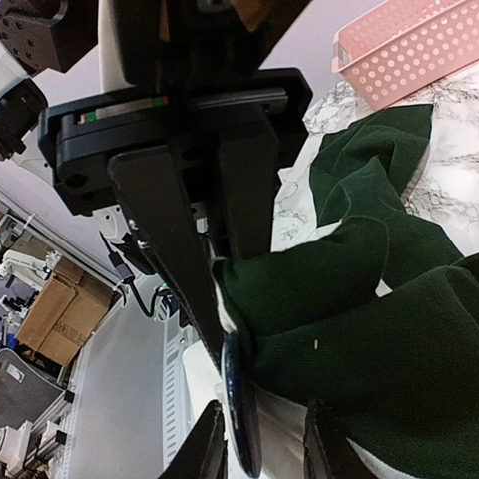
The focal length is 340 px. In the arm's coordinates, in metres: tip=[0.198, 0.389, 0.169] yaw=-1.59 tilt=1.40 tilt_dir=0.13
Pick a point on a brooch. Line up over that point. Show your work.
Brooch: pixel (239, 404)
Spot straight below the gripper: (264, 414)
Offset right in the image ≈ 0.006 m (as if seen from straight overhead; perspective puts the point's pixel left of the landing spot)
Offset up in the image ≈ -0.004 m
Image right, in the arm's axes = (cos(yaw), sin(yaw)) = (cos(-1.59), sin(-1.59)) = (-0.019, -1.000)
Image up, in the arm's axes = (-sin(yaw), cos(yaw)) = (1.000, -0.019)
Move = offset right × image right + offset up × image up = 0.006 × (-0.019, -1.000) + (-0.004) × (1.000, -0.019) = (-0.004, -0.006) m
New position = tip + move = (0.198, 0.389) + (-0.004, -0.006) = (0.194, 0.383) m
Distance to move = √((-0.004)² + (-0.006)²) = 0.007 m
Lined up already (within 0.02 m)? 0.007 < 0.02, so yes
